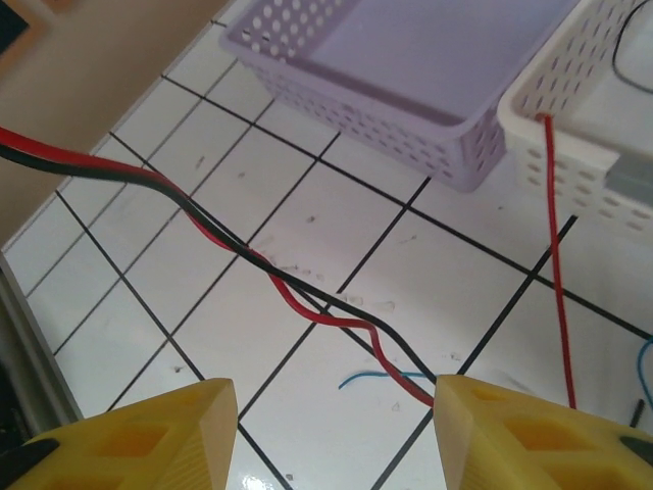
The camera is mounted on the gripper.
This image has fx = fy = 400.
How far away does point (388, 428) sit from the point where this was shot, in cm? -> Point (388, 428) sits 24.6 centimeters from the camera.
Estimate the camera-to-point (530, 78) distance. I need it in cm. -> Measured from the camera, point (530, 78) is 21.5 centimeters away.
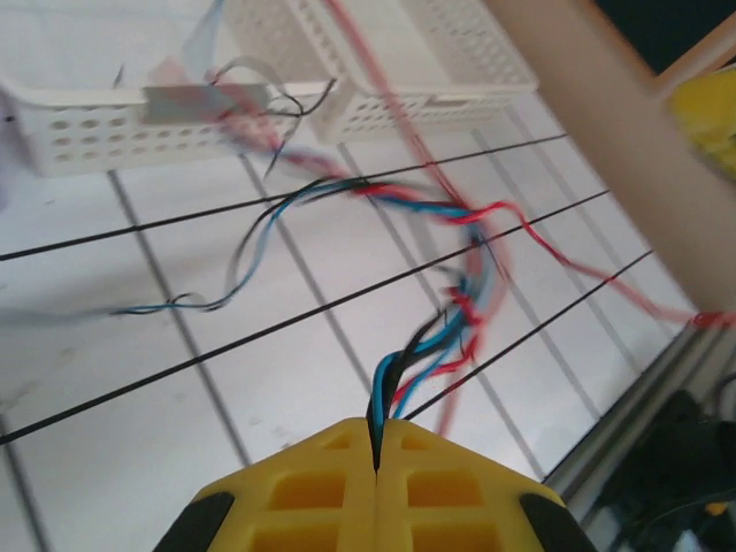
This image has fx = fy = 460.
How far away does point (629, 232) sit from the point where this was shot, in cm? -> Point (629, 232) sits 60.8 centimeters from the camera.
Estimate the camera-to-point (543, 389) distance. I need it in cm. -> Measured from the camera, point (543, 389) is 40.5 centimeters away.
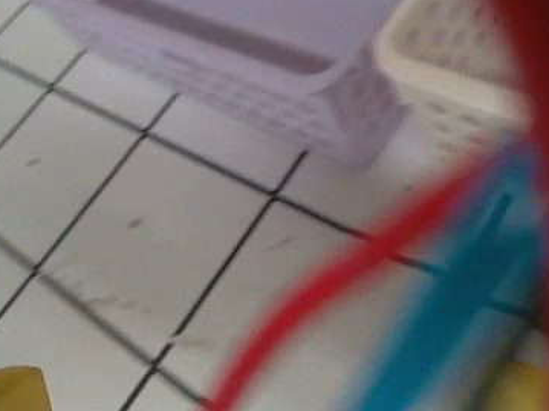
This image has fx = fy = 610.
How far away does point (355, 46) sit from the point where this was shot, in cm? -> Point (355, 46) sits 22.7 centimeters from the camera.
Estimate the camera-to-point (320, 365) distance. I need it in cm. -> Measured from the camera, point (320, 365) is 25.8 centimeters away.
